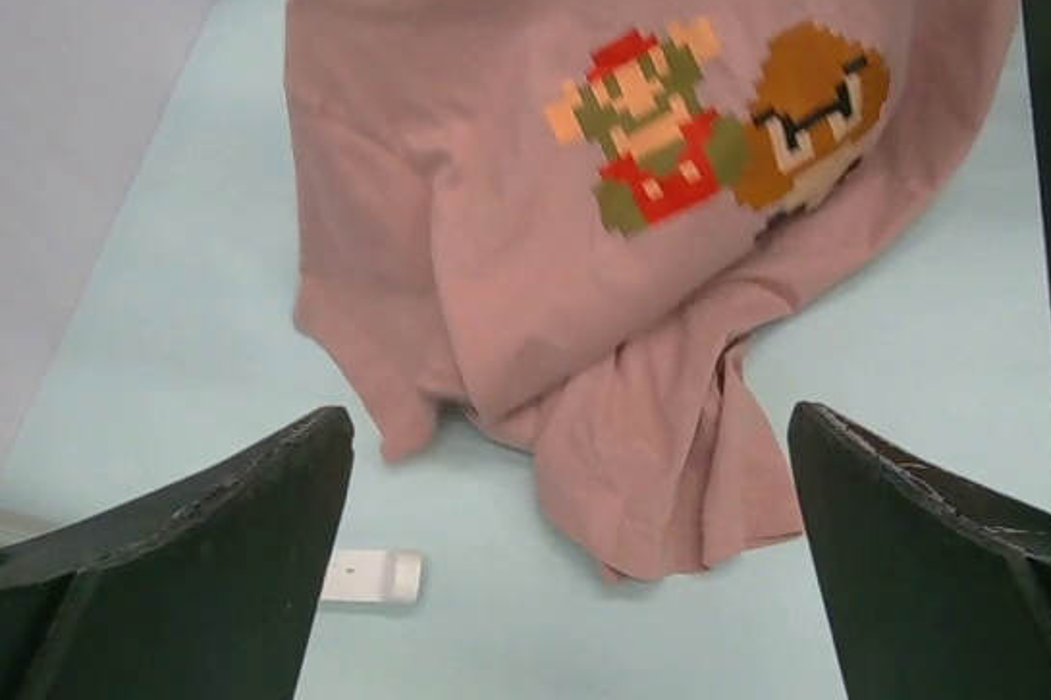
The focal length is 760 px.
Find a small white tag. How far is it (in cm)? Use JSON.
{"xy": [363, 575], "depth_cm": 42.7}
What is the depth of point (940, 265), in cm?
43.6
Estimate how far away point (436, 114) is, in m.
0.42
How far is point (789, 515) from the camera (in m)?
0.38
